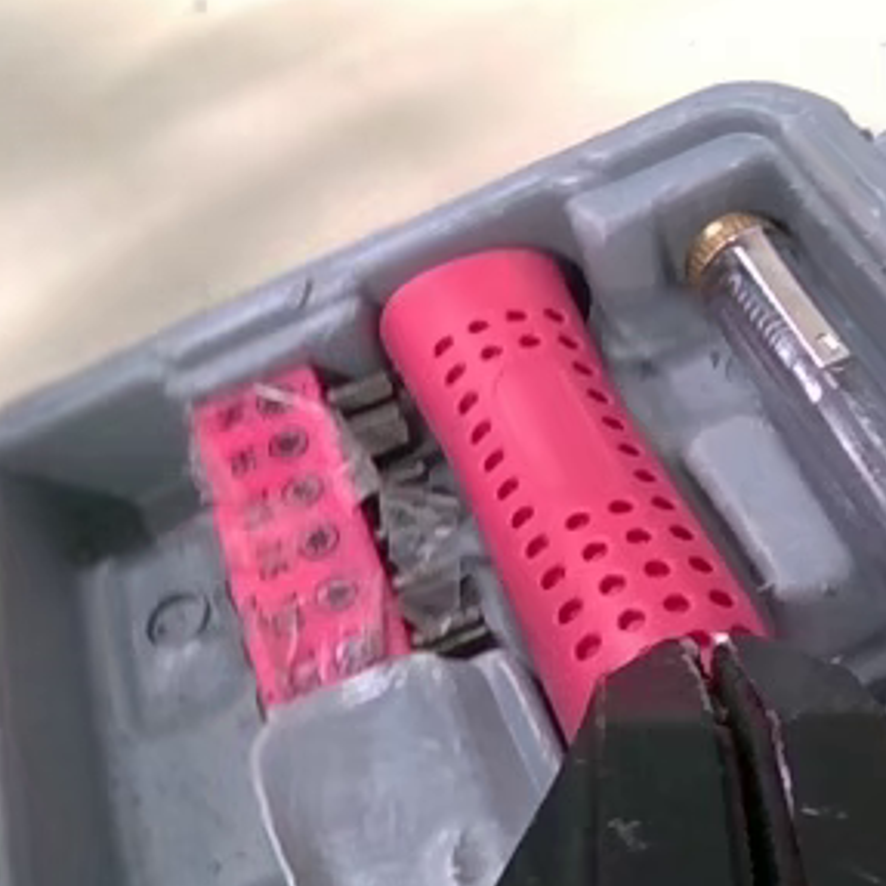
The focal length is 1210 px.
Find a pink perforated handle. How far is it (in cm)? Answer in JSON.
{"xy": [612, 572], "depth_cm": 11.6}
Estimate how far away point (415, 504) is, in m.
0.13
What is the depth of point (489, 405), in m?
0.13
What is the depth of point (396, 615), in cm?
12.2
